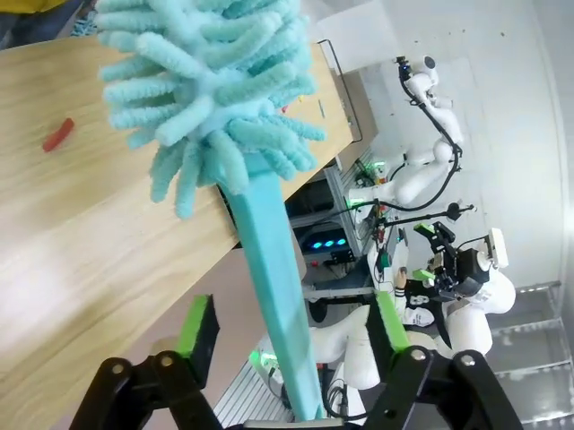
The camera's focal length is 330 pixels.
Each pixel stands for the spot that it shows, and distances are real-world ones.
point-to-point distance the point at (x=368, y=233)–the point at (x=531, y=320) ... 2.46 metres.
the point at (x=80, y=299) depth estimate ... 0.15 metres.
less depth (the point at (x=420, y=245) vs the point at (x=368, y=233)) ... The point at (x=368, y=233).
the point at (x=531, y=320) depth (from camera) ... 2.74 metres.
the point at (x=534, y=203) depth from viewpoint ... 2.73 metres.
